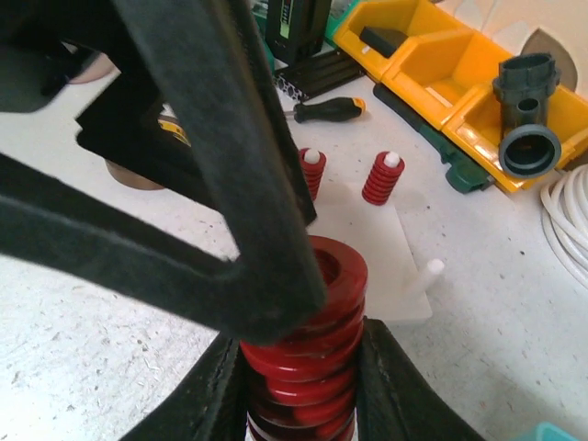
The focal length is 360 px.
The real width of the large red spring at column 387, row 170 is roughly 3 centimeters.
The camera's distance to the white base plate comes out to 37 centimeters.
In this image, the depth of the large red spring at column 387, row 170 is roughly 34 centimeters.
